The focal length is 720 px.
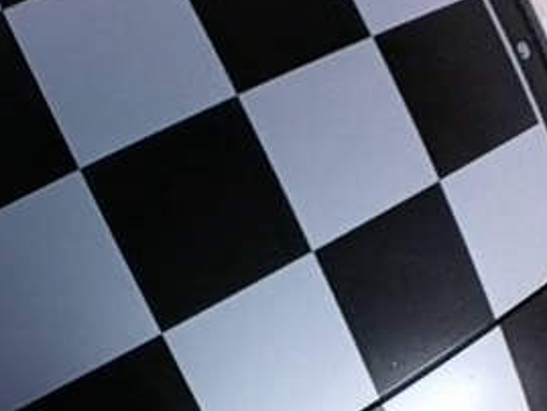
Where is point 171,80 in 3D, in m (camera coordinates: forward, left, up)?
(0.126, 0.018, 0.022)

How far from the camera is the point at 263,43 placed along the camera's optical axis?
0.133m

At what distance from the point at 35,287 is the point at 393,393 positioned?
0.071 metres

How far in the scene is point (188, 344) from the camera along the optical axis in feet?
0.404

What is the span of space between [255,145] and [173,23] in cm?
2.7

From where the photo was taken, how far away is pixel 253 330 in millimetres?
127

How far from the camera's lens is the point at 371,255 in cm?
13.7

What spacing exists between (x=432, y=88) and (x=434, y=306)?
44mm

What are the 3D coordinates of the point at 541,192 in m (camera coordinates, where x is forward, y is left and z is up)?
(0.153, -0.060, 0.004)

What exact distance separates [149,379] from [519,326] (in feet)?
0.262

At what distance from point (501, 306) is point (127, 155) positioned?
0.083 meters

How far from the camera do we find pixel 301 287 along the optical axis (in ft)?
0.430

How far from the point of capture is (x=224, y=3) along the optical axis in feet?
0.429

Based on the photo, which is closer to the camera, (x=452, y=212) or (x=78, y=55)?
(x=78, y=55)

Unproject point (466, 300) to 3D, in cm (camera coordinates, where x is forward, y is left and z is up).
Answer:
(14.4, -4.0, -1.9)

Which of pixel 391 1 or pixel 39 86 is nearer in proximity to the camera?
pixel 39 86

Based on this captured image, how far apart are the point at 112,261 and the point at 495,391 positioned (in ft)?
0.276

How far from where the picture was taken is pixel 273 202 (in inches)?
5.14

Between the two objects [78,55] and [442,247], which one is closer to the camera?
[78,55]

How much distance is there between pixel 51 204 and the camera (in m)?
0.117

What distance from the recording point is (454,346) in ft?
0.465
